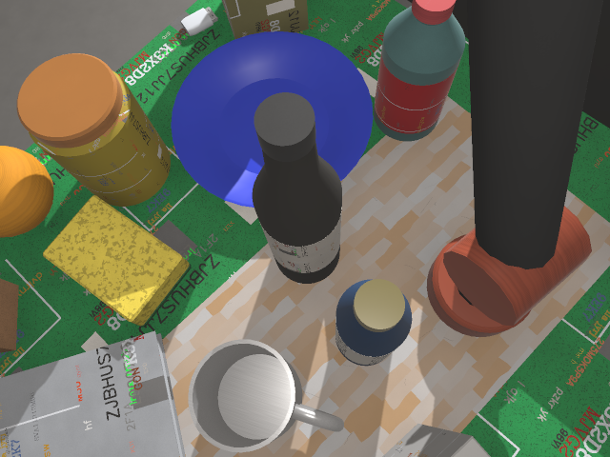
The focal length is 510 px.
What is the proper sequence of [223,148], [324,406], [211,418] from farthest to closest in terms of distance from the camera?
[223,148] → [324,406] → [211,418]

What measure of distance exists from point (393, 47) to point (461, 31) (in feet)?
0.182

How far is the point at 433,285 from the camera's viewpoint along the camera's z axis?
41.9cm

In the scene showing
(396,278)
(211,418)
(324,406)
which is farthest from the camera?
(396,278)

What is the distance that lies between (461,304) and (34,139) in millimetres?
359

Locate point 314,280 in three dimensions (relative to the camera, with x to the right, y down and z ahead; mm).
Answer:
(8, 46, 447)

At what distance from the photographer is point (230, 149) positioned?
502mm

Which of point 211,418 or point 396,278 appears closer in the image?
point 211,418

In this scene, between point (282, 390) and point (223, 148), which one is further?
point (223, 148)

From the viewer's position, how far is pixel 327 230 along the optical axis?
34.0 cm

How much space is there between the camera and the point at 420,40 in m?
0.381

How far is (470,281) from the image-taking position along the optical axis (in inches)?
13.62

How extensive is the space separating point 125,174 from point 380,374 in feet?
0.904

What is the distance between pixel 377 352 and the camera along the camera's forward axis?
0.332 metres

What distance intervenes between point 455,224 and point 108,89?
1.034 ft

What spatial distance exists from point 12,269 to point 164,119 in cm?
20.4

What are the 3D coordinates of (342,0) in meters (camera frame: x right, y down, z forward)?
(0.041, -0.251, 0.559)

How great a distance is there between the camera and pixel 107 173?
1.383 ft

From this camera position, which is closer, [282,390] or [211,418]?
[211,418]

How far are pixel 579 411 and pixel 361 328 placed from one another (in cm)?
22.6

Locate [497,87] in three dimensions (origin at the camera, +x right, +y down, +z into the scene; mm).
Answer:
(80, -59, 213)

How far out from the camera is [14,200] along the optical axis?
1.417 ft

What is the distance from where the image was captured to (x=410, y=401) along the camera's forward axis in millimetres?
420
